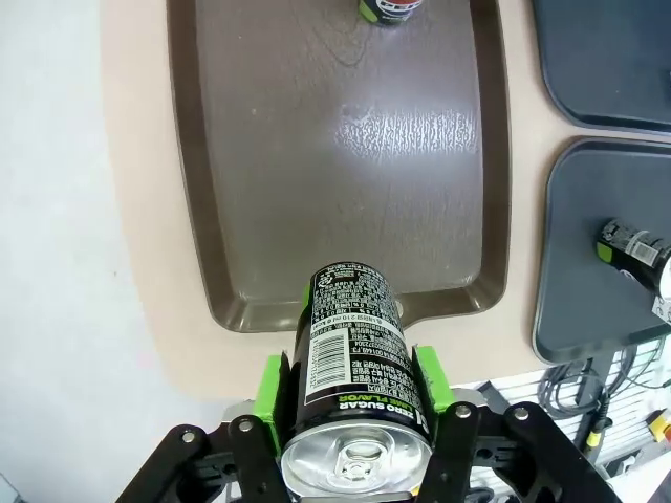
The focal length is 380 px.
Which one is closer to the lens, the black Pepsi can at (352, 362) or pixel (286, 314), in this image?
The black Pepsi can at (352, 362)
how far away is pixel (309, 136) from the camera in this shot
Approximately 319 mm
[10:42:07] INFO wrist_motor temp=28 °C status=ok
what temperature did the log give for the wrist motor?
the log gave the wrist motor temperature as 28 °c.
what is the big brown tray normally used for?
carrying or holding things
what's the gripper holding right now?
a black drink can
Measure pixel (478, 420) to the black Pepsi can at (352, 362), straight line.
Approximately 47 mm
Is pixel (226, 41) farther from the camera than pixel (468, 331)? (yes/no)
No
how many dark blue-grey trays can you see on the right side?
two
